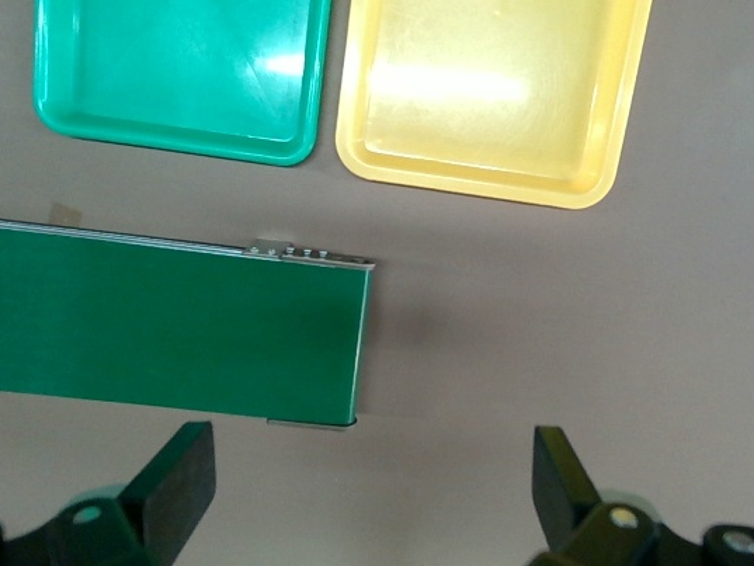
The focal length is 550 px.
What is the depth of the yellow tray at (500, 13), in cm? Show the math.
Physical size ≈ 26.4 cm
Edge pixels: (350, 23), (639, 57)
Size in pixels = √((639 − 350)² + (57 − 23)²) = 291 px
Distance from the camera = focal length × physical size / size in pixels = 550 × 26.4 / 291 = 49.9 cm
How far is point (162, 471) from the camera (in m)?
0.12
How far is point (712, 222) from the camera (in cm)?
55.3
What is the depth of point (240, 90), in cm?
51.1
